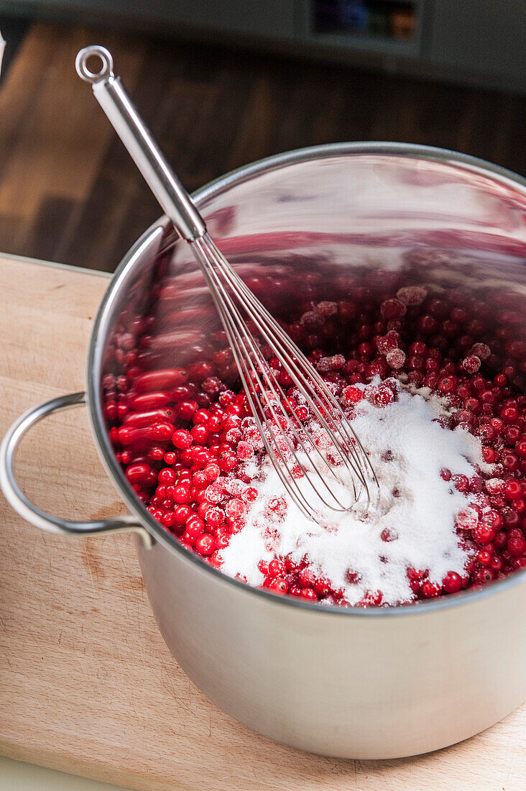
**Question:** Which one's nearer, the spot at (366, 177) or the whisk handle at (140, 143)?
**Answer:** the whisk handle at (140, 143)

**Question:** Please tell me the depth of the whisk at (252, 336) as seen from the camera. Measure in inches.
**Answer:** 26.9 in

**Question:** How far away does the pile of white sugar at (394, 515) sit from the point where this was shot? Measure in inches.
**Answer:** 25.1 in

